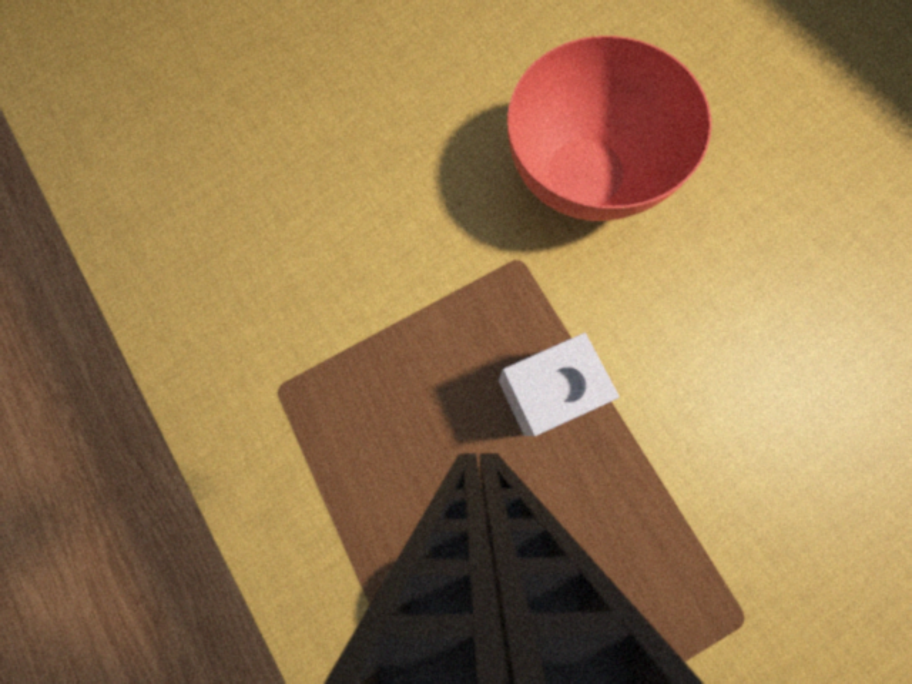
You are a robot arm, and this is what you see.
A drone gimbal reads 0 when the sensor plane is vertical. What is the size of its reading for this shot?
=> 77 deg
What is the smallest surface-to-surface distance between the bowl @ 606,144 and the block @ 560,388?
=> 0.089 metres
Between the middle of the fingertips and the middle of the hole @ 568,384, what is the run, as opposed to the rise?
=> 0.070 metres
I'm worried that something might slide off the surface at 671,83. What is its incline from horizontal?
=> 79 deg
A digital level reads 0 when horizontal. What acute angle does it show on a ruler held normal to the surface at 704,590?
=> 90 deg
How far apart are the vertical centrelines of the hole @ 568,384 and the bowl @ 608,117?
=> 0.198 metres
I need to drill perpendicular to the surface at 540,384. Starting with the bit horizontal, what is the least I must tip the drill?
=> 90 deg
